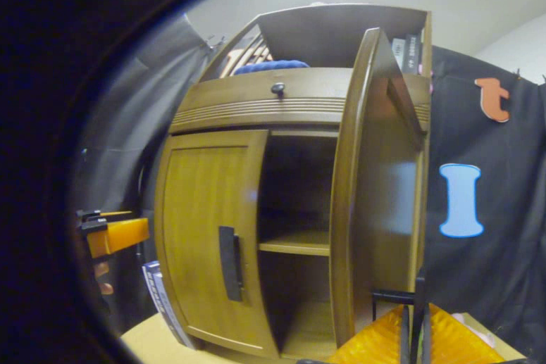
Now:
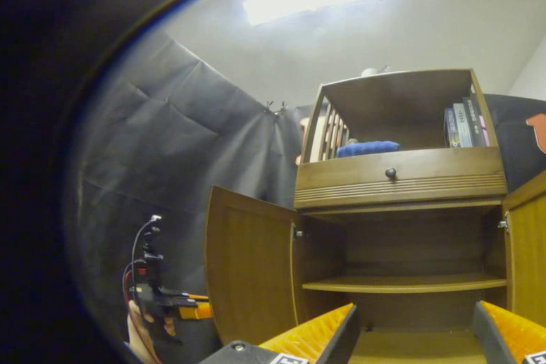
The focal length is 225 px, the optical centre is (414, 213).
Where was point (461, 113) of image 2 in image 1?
[399, 47]
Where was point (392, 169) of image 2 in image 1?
[281, 84]
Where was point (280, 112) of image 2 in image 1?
[216, 46]
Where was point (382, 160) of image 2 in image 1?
[276, 76]
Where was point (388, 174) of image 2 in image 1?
[275, 90]
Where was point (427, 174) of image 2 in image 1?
[324, 94]
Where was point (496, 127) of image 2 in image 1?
[437, 77]
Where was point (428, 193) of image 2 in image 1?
[316, 116]
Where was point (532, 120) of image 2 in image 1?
[482, 81]
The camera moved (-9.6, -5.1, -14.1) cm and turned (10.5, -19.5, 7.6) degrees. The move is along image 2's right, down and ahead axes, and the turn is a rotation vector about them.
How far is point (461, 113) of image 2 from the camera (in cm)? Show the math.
Match in image 1: (399, 47)
Lens distortion: too large to triangulate
Depth ≈ 72.2 cm
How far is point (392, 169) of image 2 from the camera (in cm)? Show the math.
Match in image 1: (281, 84)
Lens distortion: too large to triangulate
Depth ≈ 54.5 cm
